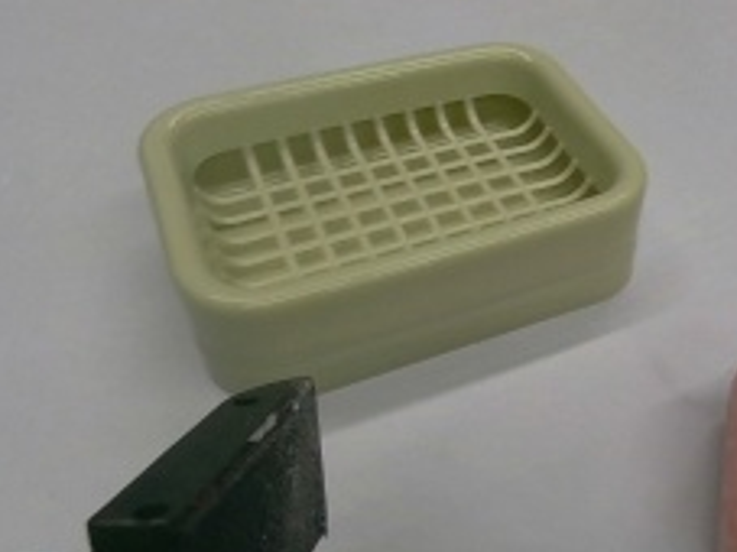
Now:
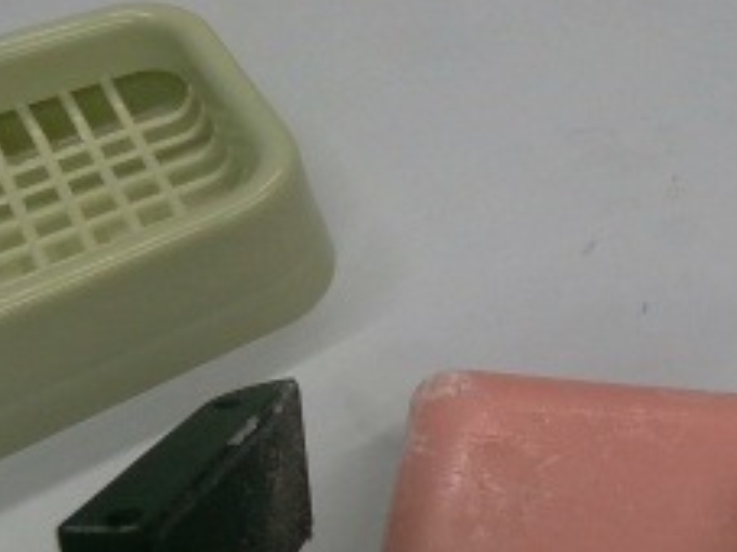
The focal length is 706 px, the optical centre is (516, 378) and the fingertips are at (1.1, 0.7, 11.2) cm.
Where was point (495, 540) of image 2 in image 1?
out of view
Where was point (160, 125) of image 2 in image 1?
[507, 136]
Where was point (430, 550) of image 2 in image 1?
out of view
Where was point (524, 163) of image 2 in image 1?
out of view
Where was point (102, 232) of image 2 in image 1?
[477, 212]
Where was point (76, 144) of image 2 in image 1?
[446, 143]
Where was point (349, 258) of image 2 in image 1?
[642, 258]
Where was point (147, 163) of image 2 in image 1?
[503, 164]
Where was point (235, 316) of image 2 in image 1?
[572, 289]
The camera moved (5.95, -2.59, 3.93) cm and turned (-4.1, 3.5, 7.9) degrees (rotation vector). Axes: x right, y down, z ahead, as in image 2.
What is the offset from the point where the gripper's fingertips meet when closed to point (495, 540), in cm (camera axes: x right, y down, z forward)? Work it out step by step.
Match in image 1: out of view, so can't triangulate
Depth by eye ~ 10.4 cm
Right of the camera = (x - centre x) * depth / focal length = (495 - 516) * 10.4 / 706 = -0.3 cm
Down from the camera = (y - centre y) * depth / focal length = (540 - 378) * 10.4 / 706 = 2.4 cm
From the fingertips = (right, down, depth) - fingertips = (-0.3, 2.4, 10.4) - (1.1, 0.7, 11.2) = (-1.4, 1.7, -0.8) cm
Between the fingers? maybe
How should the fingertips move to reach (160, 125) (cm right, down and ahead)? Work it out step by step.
Match in image 1: (507, 136)
Lens distortion: small
With the camera's turn undone = (507, 136) rotated by (4.1, -3.5, -7.9) degrees = (425, 84)
Parallax in x = 425 - 160 = 265 px
Pixels from centre = 425 - 516 = -91 px
Depth = (focal length * move right - pixels from centre * move ahead) / parallax = (706 * 5.95 - (-91) * 3.93) / 265 = (4200.7 - (-357.63)) / 265 = 4558.33 / 265 = 17.2 cm
Right of the camera ~ -8.8 cm
Down from the camera ~ -6.3 cm
From the fingertips = (right, down, depth) - fingertips = (-8.8, -6.3, 17.2) - (1.1, 0.7, 11.2) = (-9.9, -7.0, 6.0) cm
Between the fingers? no
